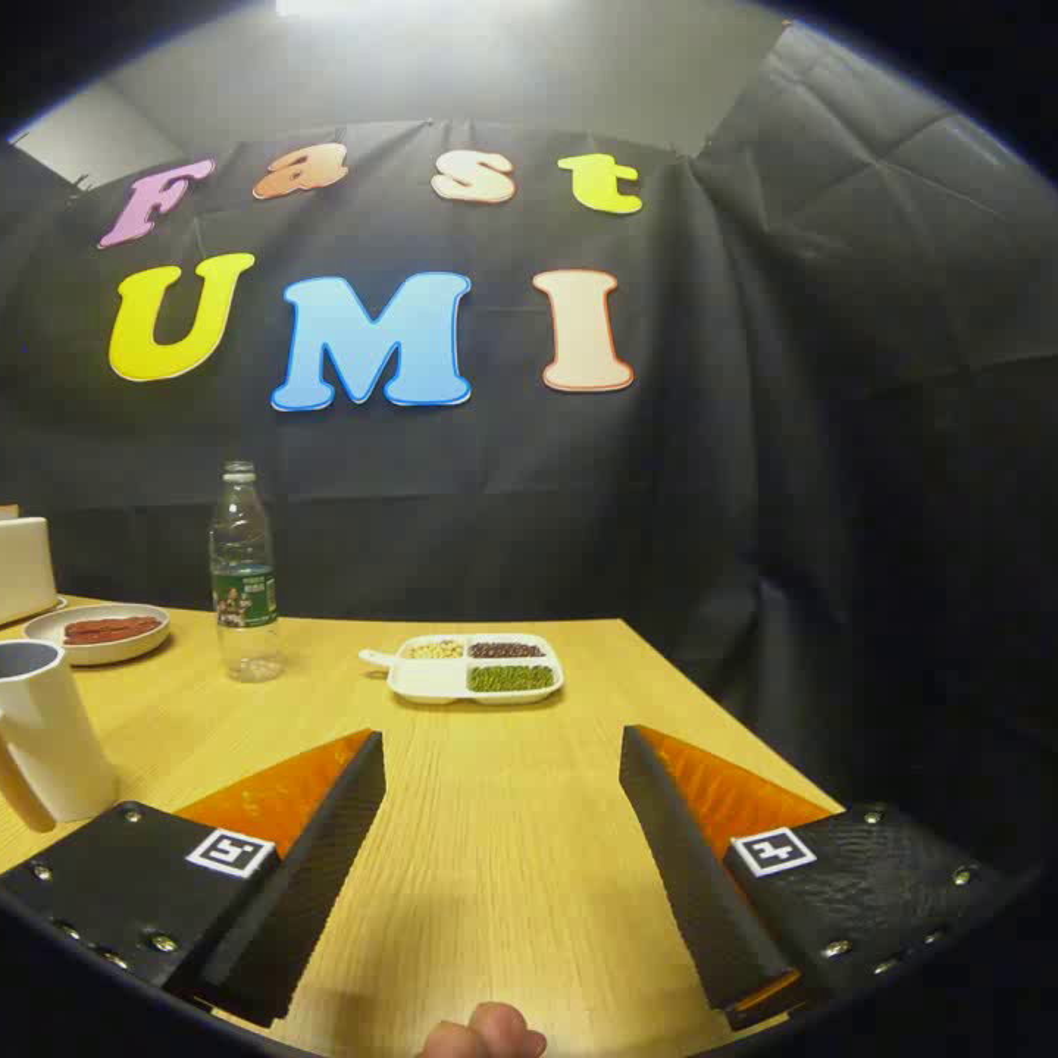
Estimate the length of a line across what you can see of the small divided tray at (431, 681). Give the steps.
Real span ≈ 16.2 cm
Opposite edges: (387, 669), (562, 669)
Apparent span = 562 − 387 = 175 px
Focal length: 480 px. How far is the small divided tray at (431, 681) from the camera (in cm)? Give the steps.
Depth = focal length × real span ÷ apparent span = 480 × 16.2 ÷ 175 = 44.4 cm
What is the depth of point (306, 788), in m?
0.103
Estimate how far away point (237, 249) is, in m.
0.650
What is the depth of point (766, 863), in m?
0.060
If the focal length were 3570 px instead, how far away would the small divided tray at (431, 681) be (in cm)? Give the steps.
Depth = focal length × real span ÷ apparent span = 3570 × 16.2 ÷ 175 = 330.5 cm
